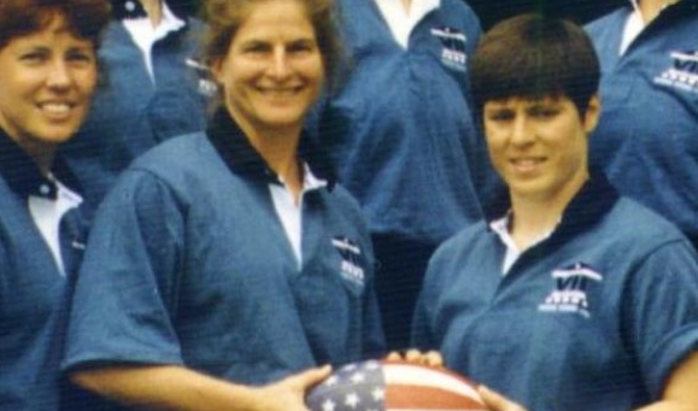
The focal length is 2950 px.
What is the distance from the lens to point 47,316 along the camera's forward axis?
4.47m

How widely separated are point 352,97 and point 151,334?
61 cm

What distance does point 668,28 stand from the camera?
486 centimetres

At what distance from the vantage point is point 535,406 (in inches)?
175

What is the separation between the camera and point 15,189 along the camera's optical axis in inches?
176

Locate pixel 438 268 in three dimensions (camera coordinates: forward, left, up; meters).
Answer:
(4.68, -0.14, -0.10)

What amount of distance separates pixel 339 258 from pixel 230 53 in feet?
1.19

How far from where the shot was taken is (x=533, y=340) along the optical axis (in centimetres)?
448

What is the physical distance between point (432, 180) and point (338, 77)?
0.25m

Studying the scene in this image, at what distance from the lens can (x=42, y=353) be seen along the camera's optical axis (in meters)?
4.46

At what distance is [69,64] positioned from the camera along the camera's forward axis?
4.60 m

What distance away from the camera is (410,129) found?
15.9ft

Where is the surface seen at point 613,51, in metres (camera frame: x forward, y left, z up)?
(4.89, -0.44, 0.26)

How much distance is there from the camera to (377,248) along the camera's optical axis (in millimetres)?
4848

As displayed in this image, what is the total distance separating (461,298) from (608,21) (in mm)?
628

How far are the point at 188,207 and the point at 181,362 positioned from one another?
0.77 ft

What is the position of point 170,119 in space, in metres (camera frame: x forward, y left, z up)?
(4.82, 0.29, 0.14)

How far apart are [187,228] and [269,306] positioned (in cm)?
17
